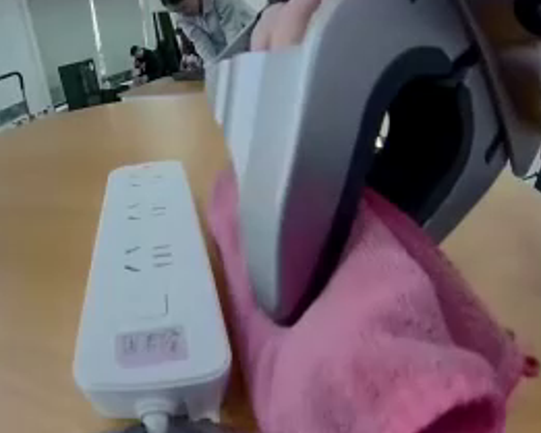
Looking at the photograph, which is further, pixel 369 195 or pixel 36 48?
pixel 36 48

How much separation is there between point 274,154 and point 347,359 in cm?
6.7

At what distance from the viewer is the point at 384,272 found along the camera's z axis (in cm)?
10.0

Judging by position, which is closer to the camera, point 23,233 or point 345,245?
point 345,245

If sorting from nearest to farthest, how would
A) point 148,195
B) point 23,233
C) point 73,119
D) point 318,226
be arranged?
point 318,226, point 148,195, point 23,233, point 73,119

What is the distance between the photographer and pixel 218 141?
1.246 ft

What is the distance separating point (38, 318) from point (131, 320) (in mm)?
82

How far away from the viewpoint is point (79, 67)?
12.201 ft

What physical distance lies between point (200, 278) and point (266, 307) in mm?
28

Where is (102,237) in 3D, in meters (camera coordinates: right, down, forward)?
(-0.075, 0.008, 0.128)

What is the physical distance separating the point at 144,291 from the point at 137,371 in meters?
0.033

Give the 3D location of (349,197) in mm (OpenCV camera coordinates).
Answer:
(26, -6, 108)

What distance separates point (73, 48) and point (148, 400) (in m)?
5.821

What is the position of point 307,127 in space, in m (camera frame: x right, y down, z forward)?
(0.011, -0.026, 0.095)

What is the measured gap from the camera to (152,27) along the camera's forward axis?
573.2 cm

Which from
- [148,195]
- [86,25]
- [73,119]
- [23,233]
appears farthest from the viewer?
[86,25]

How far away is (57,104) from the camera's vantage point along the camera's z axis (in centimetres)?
397.9

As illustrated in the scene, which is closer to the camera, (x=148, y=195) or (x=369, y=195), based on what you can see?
(x=369, y=195)

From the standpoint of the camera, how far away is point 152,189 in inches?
6.65

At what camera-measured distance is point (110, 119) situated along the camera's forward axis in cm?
48.5

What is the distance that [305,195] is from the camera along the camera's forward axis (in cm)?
10.2

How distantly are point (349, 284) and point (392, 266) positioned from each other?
15 millimetres

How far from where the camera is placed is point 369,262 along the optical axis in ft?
0.345
